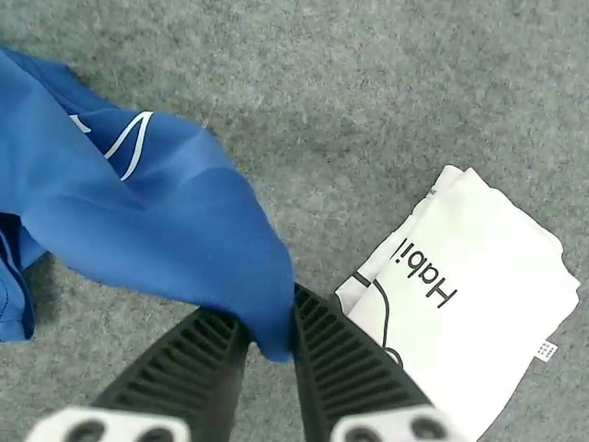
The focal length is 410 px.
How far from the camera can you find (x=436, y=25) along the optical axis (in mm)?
296

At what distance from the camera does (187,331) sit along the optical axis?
10.5 centimetres

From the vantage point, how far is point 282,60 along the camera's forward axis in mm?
277

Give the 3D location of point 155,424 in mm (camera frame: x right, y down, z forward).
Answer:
(-26, 35, 72)

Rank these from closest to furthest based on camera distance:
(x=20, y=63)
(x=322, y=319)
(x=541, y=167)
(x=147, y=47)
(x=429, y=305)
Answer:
(x=322, y=319) → (x=20, y=63) → (x=147, y=47) → (x=429, y=305) → (x=541, y=167)

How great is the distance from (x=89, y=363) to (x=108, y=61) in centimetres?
19.1

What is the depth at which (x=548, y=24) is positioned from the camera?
1.033ft

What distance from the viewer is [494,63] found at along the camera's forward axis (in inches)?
12.13

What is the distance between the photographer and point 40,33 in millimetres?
246

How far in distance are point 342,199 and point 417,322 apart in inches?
3.93

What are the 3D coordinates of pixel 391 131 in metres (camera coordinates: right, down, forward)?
(0.063, -0.064, 0.296)

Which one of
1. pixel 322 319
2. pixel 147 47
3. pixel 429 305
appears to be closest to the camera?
pixel 322 319

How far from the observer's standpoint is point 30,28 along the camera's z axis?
245 millimetres

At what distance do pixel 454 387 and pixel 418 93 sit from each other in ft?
0.689

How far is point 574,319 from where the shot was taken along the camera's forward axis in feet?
1.130

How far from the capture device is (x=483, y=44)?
0.305m

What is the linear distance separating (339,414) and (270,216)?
0.684 feet

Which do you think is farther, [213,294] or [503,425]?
[503,425]

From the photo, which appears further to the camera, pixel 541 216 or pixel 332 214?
pixel 541 216

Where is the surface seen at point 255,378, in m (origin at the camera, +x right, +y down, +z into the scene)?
(-0.034, 0.110, 0.293)

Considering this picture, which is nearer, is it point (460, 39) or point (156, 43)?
point (156, 43)

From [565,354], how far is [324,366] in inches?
13.31

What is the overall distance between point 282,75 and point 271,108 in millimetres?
22
